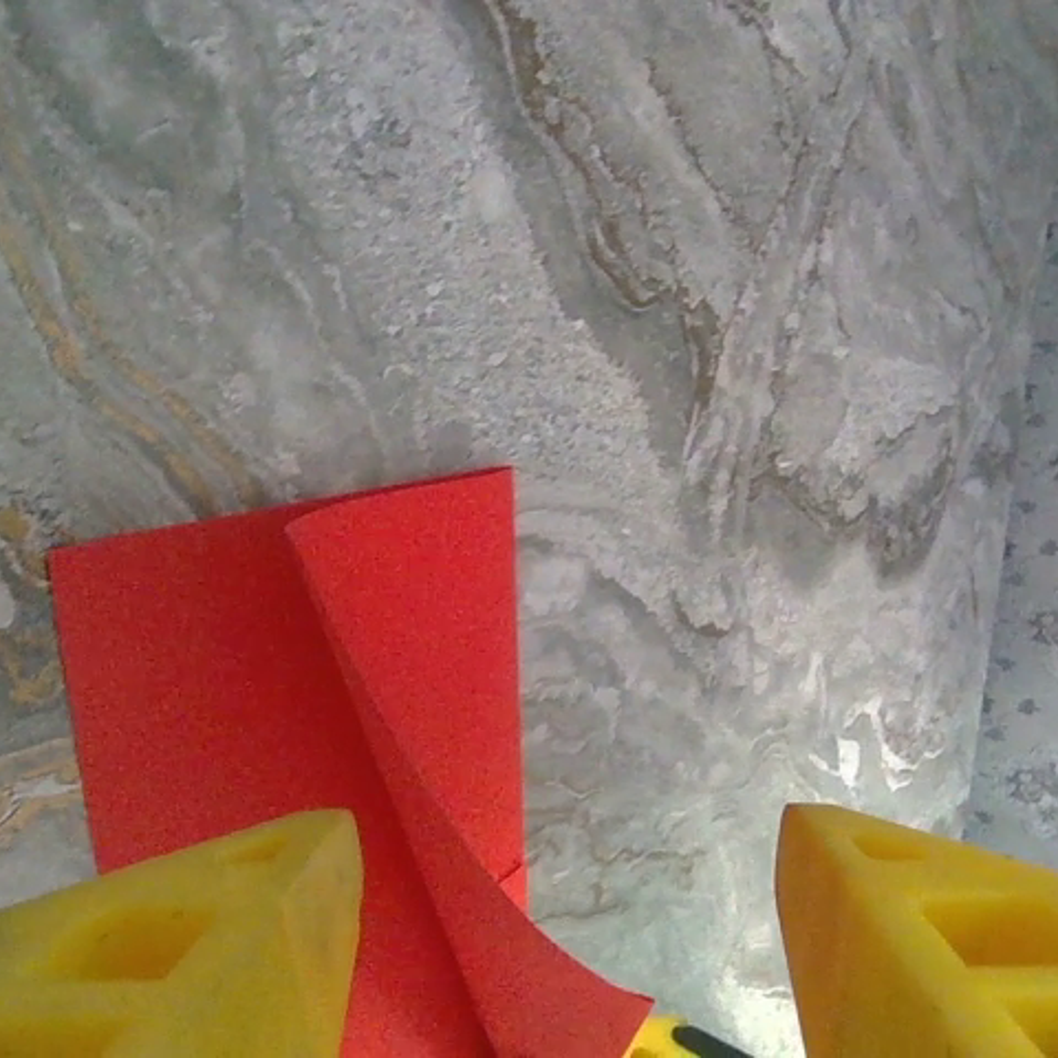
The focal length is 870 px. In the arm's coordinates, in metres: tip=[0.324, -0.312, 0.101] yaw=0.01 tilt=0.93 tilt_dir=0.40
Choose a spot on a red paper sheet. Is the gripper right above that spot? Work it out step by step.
Red paper sheet: at (305, 655)
Spot straight below the gripper: (181, 696)
Gap right in the picture: about 0.024 m
Gap up in the picture: about 0.002 m
Picture right, in the arm's axes = (cos(yaw), sin(yaw)) = (cos(0.01), sin(0.01)) = (1.000, 0.010)
Picture up, in the arm's axes = (-sin(yaw), cos(yaw)) = (-0.010, 1.000)
Move = gap right * picture right + gap up * picture up = 0.024 * (1.000, 0.010) + 0.002 * (-0.010, 1.000) = (0.024, 0.002) m
New position = tip + move = (0.324, -0.312) + (0.024, 0.002) = (0.348, -0.310) m
Distance to move = sqrt(0.024^2 + 0.002^2) = 0.024 m
Lined up (within 0.02 m)? 0.024 >= 0.02, so no
